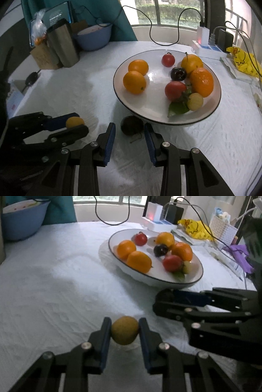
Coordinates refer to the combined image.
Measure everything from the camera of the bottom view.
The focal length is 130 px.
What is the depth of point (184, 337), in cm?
14.2
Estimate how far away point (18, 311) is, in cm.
12.0
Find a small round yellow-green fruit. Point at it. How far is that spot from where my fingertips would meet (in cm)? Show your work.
Where the fingertips would meet: pixel (123, 323), depth ≈ 13.1 cm
Small round yellow-green fruit: pixel (125, 330), depth ≈ 10.3 cm
Forward = object depth - fingertip depth = 10.3 - 13.1 = -2.8 cm
Right of the fingertips ≈ 0.1 cm
Down from the fingertips ≈ -0.1 cm
Straight-line distance = √(forward² + right² + down²) = √((-2.8)² + 0.1² + (-0.1)²) = 2.8 cm
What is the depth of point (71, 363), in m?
0.061
